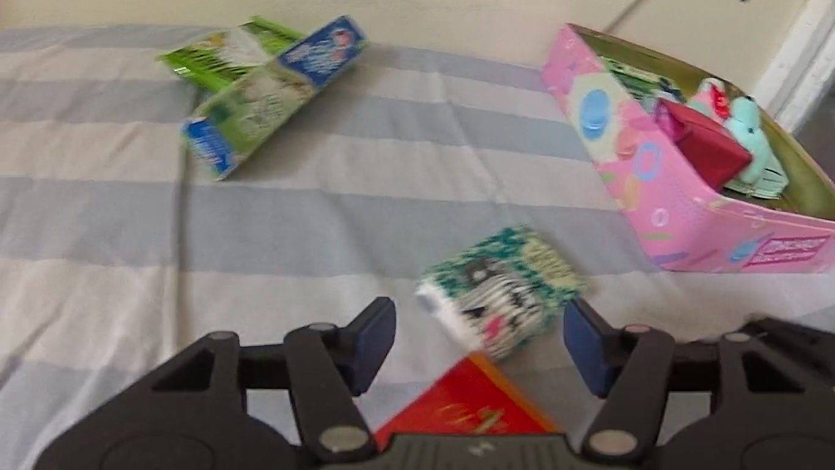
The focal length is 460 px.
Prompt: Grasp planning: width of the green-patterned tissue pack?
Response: Side to side, the width of the green-patterned tissue pack is about 0.056 meters.

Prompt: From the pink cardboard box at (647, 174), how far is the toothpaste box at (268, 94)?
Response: Measured in 3D, the distance from the pink cardboard box at (647, 174) to the toothpaste box at (268, 94) is 0.268 meters.

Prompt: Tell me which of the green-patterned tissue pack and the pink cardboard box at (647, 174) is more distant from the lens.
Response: Comparing the pink cardboard box at (647, 174) and the green-patterned tissue pack, the more distant object is the pink cardboard box.

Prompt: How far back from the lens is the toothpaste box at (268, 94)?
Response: The camera depth at the toothpaste box at (268, 94) is 0.258 meters.

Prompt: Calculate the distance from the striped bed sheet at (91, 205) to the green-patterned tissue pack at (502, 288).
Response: Going straight from the striped bed sheet to the green-patterned tissue pack covers 0.236 meters.

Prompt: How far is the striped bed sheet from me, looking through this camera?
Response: The striped bed sheet appears at a camera distance of 0.190 meters.

